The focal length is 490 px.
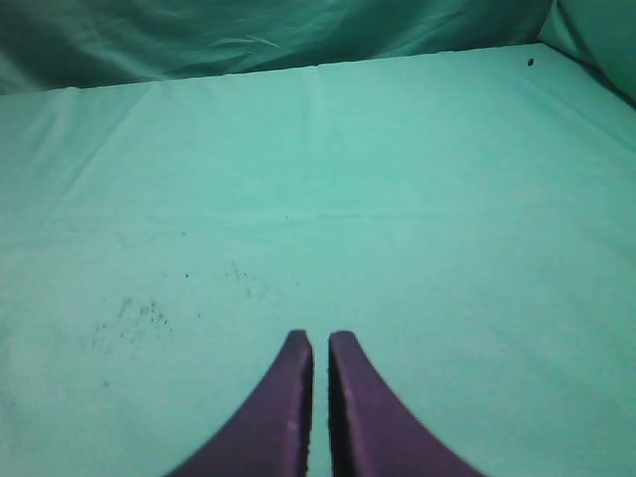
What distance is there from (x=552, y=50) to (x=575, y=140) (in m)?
0.221

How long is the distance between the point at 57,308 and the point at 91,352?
0.194 feet

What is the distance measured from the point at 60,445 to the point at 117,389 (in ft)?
0.127

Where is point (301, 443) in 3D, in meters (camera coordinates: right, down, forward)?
(-0.003, 0.038, 0.084)

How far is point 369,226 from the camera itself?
37.8 cm

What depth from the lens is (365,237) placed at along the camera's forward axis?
368 millimetres

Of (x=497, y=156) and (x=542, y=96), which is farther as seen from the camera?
(x=542, y=96)

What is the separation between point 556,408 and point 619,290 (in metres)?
0.098

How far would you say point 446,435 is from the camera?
0.788ft

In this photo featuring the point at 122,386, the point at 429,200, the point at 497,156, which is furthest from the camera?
the point at 497,156

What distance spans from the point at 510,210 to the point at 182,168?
12.17 inches

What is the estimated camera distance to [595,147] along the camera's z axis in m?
0.423

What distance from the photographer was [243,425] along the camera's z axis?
7.6 centimetres

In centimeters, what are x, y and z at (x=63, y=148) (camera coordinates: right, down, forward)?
(-29.4, -8.3, 56.1)

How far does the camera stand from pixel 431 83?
1.876 feet

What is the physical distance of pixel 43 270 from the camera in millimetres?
385

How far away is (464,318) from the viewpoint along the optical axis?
0.296m

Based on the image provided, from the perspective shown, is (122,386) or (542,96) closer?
(122,386)

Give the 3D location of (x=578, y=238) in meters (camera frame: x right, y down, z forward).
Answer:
(0.178, 0.012, 0.338)

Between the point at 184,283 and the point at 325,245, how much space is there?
0.348ft

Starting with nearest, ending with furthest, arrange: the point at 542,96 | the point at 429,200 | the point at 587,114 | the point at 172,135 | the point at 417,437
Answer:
the point at 417,437 < the point at 429,200 < the point at 587,114 < the point at 542,96 < the point at 172,135

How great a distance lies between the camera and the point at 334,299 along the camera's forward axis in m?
0.321

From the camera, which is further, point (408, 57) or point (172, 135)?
point (408, 57)
